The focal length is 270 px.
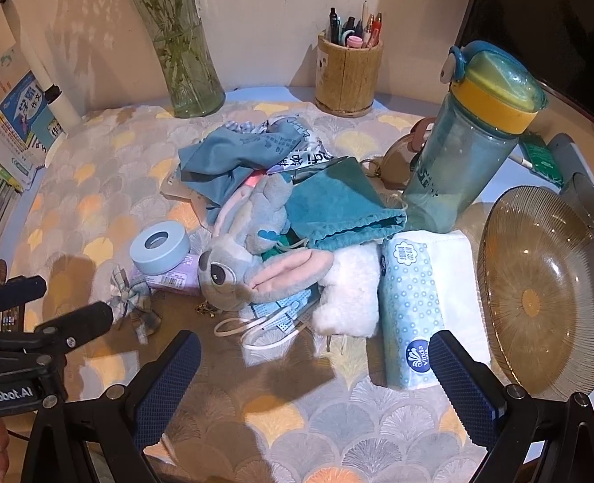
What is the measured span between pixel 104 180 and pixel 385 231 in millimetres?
402

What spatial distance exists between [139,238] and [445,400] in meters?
0.354

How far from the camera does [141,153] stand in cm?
35.9

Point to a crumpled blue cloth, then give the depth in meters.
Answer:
(230,156), 0.254 meters

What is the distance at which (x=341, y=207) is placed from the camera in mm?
259

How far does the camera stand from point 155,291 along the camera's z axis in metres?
0.266

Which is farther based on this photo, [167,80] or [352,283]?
[167,80]

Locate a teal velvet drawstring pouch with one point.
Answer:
(344, 215)

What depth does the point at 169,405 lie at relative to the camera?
73 millimetres

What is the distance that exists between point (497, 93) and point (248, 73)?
1.343 ft

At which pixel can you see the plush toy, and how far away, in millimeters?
(247, 268), 209 millimeters

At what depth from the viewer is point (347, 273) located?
0.712ft

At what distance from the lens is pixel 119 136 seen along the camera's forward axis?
385mm

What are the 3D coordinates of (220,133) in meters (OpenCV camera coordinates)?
(-0.077, -0.107, 0.251)

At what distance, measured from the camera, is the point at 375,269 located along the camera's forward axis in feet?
0.729

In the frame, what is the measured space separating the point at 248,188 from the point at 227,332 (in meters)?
0.146

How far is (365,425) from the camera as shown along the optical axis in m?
0.199

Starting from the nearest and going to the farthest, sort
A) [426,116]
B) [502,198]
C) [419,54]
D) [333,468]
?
[333,468]
[502,198]
[419,54]
[426,116]

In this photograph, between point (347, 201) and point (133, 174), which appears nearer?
point (347, 201)

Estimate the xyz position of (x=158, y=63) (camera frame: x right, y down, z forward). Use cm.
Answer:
(-25.2, -32.1, 37.1)
